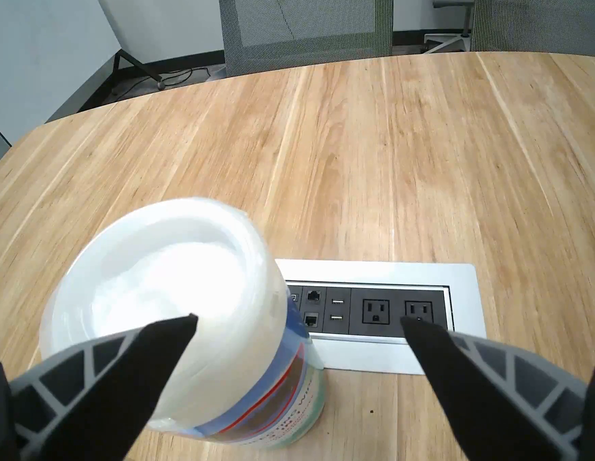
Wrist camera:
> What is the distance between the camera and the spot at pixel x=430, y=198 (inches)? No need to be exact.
16 inches
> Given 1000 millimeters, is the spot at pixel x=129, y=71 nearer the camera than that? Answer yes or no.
no
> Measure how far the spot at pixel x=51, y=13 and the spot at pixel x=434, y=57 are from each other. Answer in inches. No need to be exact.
91 inches
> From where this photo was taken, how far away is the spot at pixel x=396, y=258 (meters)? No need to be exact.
0.37 meters
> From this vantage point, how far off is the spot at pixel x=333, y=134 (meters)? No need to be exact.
0.53 meters
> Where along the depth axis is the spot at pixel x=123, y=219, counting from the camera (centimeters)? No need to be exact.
16 centimeters
